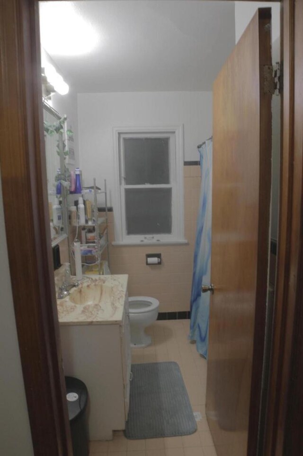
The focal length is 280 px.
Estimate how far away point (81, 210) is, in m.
2.27
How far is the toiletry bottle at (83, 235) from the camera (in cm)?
239.5
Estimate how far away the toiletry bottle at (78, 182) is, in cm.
220.3
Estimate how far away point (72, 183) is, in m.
2.18
